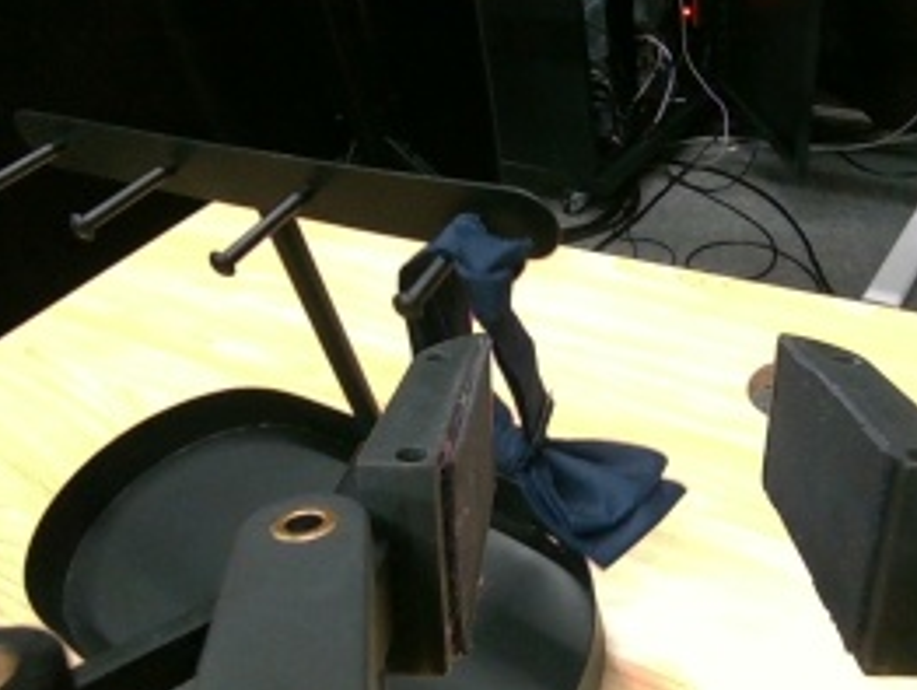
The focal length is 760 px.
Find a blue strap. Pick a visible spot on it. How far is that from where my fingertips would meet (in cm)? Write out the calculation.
Where the fingertips would meet: pixel (629, 415), depth: about 11.2 cm
Blue strap: pixel (600, 492), depth: about 25.5 cm
Ahead = object depth - fingertip depth = 25.5 - 11.2 = 14.3 cm
Right of the fingertips: about 0.1 cm
Down from the fingertips: about 3.4 cm
Total distance = sqrt(ahead^2 + right^2 + down^2) = sqrt(14.3^2 + 0.1^2 + 3.4^2) = 14.7 cm
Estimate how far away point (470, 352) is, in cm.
9.9
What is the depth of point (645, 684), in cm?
29.5
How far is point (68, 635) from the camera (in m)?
0.334
